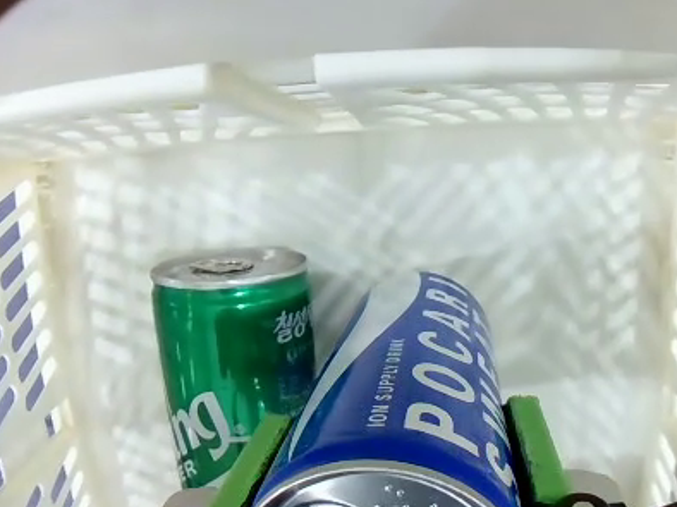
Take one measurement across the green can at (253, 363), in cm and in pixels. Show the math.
Physical size ~ 4.8 cm
Edges: (164, 375), (313, 356)
Size in pixels = sqrt((313 - 164)**2 + (375 - 356)**2) = 150 px
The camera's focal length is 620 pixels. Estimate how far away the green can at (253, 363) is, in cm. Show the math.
Depth = focal length * physical size / size in pixels = 620 * 4.8 / 150 = 19.8 cm
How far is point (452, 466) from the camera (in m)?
0.10
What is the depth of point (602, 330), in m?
0.23
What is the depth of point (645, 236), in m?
0.22
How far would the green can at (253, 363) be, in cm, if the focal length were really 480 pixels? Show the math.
Depth = focal length * physical size / size in pixels = 480 * 4.8 / 150 = 15.4 cm
